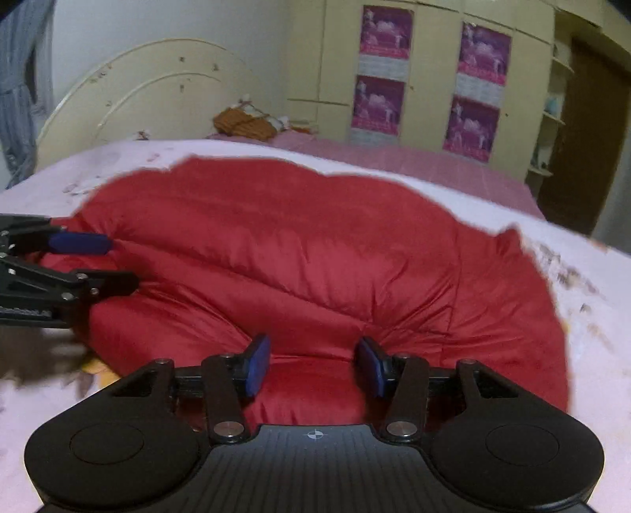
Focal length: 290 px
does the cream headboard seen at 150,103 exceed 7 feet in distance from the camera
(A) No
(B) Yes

(A) No

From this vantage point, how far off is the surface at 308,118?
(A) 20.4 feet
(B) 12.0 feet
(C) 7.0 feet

(C) 7.0 feet

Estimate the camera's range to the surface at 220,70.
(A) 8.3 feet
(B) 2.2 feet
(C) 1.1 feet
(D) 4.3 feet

(D) 4.3 feet

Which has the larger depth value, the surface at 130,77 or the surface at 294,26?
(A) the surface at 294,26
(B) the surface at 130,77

(A) the surface at 294,26

